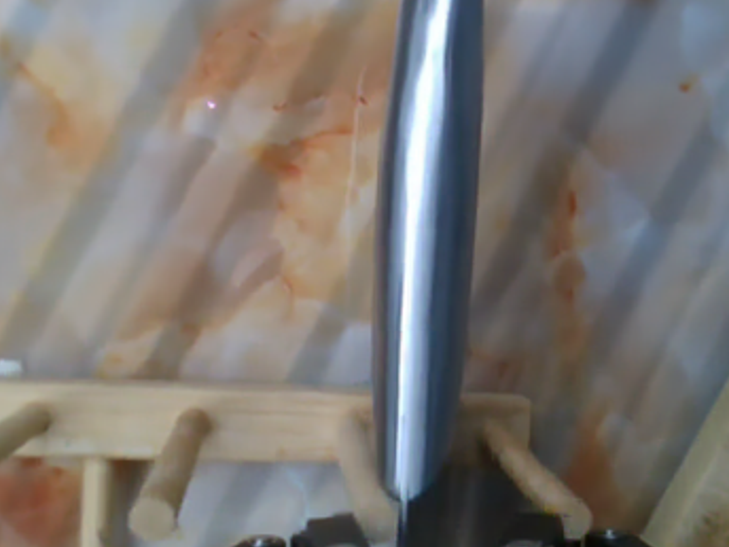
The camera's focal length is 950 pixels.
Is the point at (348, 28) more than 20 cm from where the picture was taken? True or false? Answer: True
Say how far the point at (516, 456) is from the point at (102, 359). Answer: 13.1 cm
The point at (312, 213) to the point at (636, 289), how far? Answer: 10.7 cm
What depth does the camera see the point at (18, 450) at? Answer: 25.6 cm
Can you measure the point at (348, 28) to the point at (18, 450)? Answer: 15.1 cm
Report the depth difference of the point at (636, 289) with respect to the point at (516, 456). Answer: 6.3 cm
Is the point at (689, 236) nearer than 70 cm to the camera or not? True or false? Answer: True
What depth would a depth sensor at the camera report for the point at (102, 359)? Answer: 29.7 cm
